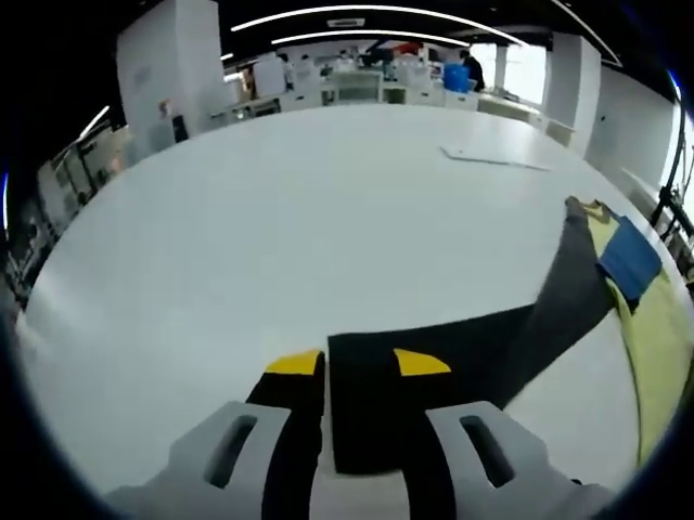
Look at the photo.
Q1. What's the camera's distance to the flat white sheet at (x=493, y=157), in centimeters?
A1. Around 34.8 cm.

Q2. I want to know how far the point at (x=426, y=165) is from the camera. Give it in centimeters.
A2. I'd say 31.4 cm.

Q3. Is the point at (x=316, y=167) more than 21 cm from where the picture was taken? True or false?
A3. true

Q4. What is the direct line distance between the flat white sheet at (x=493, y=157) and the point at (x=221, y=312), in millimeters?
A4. Straight line: 473 mm.

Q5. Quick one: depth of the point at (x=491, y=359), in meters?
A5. The depth is 0.128 m.

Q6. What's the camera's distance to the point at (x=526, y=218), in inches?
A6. Somewhere near 8.6 in.

